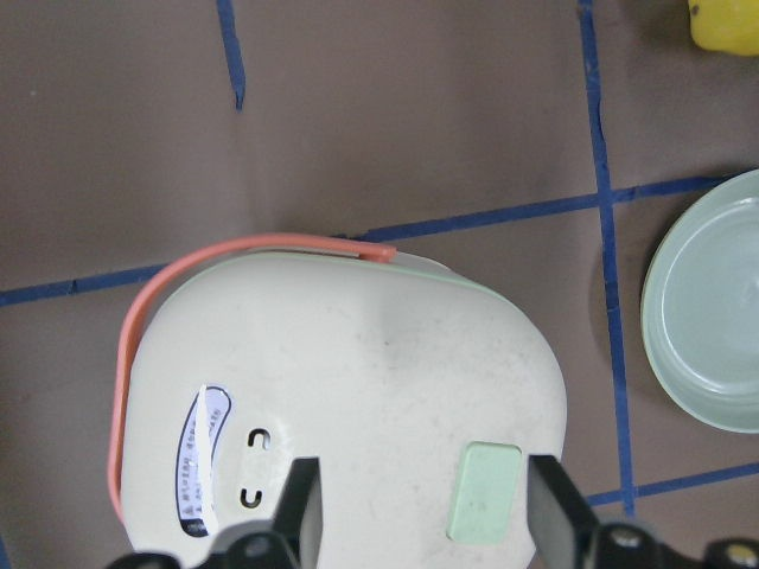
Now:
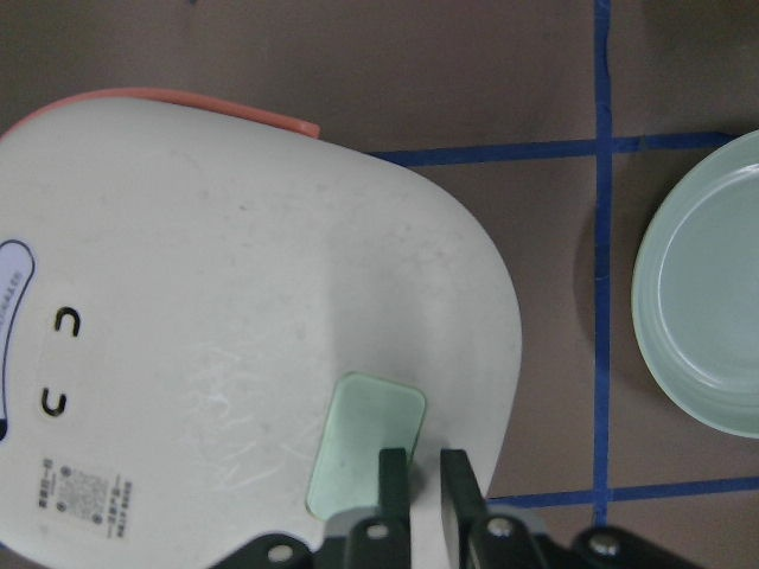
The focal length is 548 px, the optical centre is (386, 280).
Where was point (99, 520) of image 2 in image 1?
out of view
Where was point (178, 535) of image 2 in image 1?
out of view
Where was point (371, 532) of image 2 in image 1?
on the gripper
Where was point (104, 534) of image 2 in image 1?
out of view
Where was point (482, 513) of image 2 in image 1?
on the gripper
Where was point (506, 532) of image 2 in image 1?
on the gripper
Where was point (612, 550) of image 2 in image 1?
on the gripper
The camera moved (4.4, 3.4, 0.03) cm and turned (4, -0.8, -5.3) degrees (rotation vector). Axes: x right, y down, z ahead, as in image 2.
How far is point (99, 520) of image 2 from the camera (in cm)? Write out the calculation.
Same point in image 1: out of view, so can't triangulate
Estimated depth ≈ 16.2 cm
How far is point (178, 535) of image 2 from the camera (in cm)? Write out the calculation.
Same point in image 1: out of view, so can't triangulate
Estimated depth ≈ 16.1 cm
